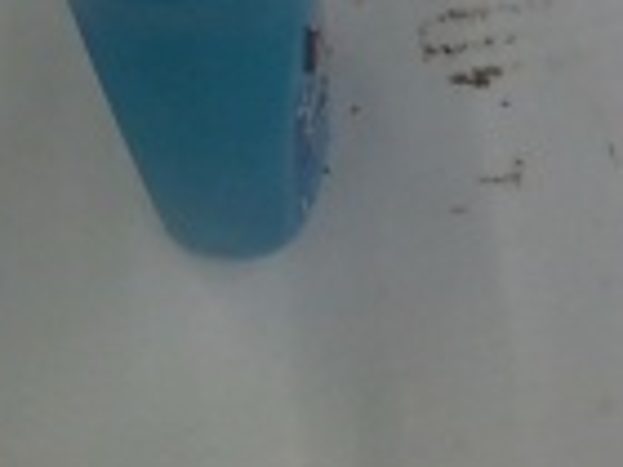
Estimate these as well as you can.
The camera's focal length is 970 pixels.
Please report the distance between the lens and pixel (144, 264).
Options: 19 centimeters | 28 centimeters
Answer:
28 centimeters
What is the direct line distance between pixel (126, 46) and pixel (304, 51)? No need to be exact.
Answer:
4 centimeters.
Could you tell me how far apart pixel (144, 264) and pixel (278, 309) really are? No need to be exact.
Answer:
4 centimeters.
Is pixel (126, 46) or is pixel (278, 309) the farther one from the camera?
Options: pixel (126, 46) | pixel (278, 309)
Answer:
pixel (278, 309)
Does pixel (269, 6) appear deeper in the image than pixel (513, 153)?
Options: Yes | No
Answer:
No
